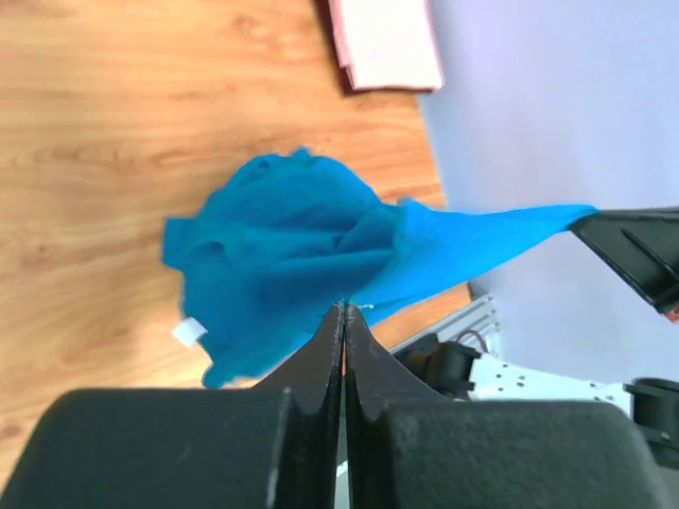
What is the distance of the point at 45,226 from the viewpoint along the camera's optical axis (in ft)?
1.40

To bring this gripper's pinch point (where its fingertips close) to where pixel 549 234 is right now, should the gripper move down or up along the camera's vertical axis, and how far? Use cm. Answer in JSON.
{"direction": "up", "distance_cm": 3.6}

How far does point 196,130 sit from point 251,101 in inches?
4.08

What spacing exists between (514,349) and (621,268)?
0.68 meters

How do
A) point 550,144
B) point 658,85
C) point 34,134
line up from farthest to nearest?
point 550,144 > point 658,85 > point 34,134

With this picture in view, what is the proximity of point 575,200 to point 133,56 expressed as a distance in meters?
0.73

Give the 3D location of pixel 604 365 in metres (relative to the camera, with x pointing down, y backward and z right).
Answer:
(0.206, -0.782, 0.491)

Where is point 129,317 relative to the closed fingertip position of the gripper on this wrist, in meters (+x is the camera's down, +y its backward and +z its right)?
(0.048, -0.317, -0.245)

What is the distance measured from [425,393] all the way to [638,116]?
30.01 inches

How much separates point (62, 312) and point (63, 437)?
484mm

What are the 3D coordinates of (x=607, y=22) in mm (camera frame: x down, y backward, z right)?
(-369, -642, 409)

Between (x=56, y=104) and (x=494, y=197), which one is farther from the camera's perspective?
(x=494, y=197)

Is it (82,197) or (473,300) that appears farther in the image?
(473,300)

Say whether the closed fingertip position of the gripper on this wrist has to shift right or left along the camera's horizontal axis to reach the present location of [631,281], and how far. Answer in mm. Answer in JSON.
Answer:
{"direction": "right", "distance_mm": 203}

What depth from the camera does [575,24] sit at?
0.67 meters

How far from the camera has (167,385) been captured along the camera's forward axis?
0.48 m

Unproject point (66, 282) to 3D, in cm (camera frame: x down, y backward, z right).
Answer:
(2.6, -43.2, -29.6)

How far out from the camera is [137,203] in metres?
0.49

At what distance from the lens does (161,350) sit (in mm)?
483

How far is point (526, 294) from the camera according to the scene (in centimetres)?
86.0

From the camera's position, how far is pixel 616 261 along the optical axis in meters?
0.29

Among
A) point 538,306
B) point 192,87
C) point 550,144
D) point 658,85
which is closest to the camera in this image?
point 192,87

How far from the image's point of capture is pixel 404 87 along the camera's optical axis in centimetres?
76.9

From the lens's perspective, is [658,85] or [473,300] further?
[473,300]

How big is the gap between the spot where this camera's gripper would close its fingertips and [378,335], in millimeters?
567

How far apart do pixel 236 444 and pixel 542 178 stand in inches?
33.44

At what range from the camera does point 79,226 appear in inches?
17.55
